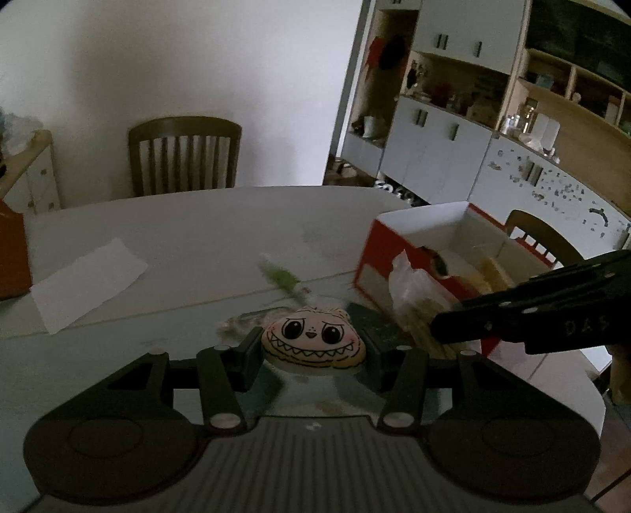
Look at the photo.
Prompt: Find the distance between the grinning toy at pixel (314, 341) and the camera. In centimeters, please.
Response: The camera is 12.4 centimeters from the grinning toy at pixel (314, 341).

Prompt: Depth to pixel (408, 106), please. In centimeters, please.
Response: Estimated at 221.0 centimeters.

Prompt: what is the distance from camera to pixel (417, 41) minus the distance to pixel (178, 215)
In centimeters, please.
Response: Around 142.1 centimeters deeper.

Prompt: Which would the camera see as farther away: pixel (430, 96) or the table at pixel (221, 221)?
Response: Pixel (430, 96) sits farther back.

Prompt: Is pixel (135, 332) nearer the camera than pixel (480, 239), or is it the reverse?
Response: It's pixel (135, 332).

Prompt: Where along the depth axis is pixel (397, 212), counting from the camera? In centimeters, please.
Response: About 37.0 centimeters.

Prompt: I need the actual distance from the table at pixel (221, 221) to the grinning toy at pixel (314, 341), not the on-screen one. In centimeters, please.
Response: roughly 38.9 centimeters

